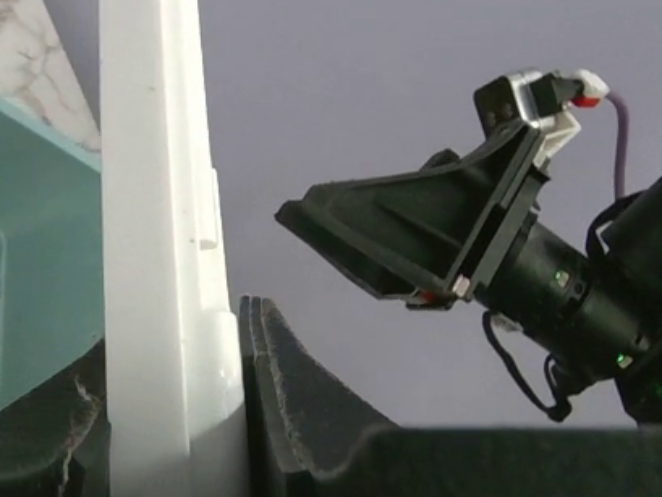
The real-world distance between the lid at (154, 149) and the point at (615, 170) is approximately 65.2 cm.
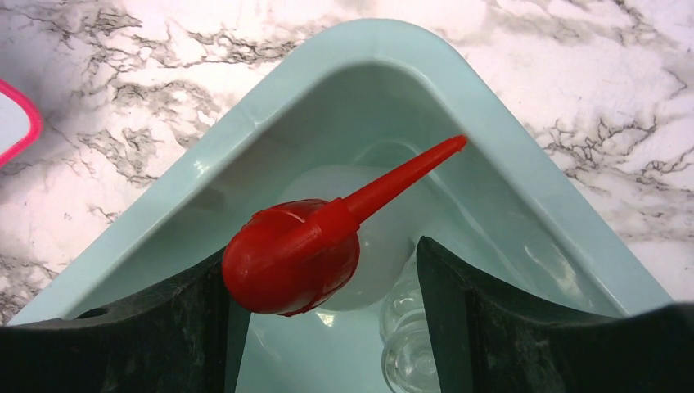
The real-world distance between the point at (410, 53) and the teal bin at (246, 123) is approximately 4.7 cm.
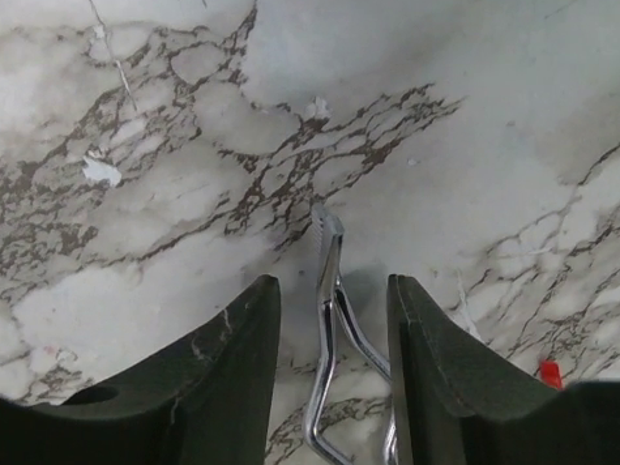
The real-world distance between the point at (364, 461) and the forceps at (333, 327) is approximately 4.8 cm.
